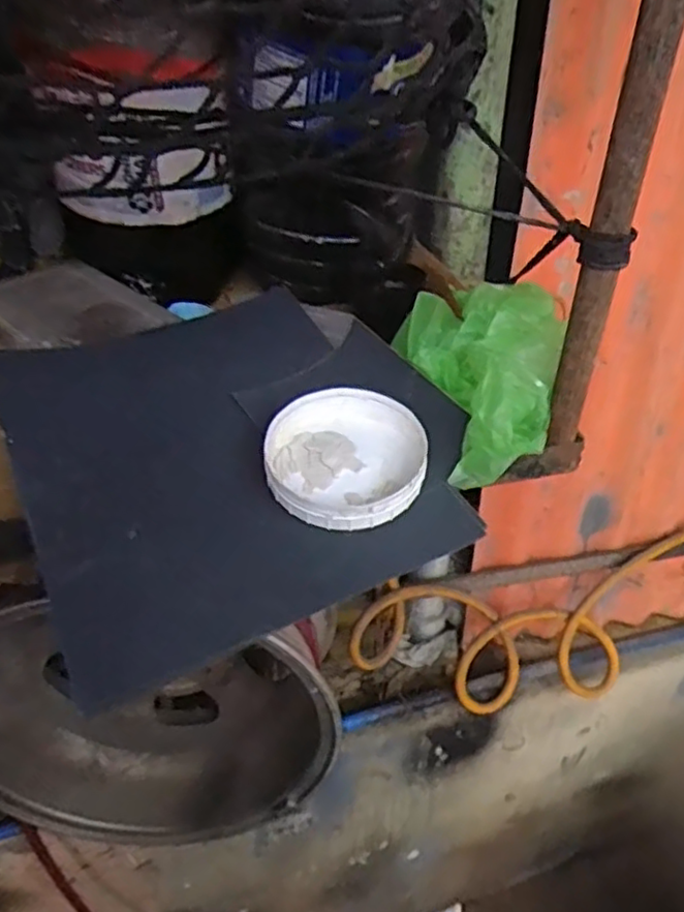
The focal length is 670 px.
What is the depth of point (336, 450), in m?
0.398
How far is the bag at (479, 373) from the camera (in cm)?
44.0
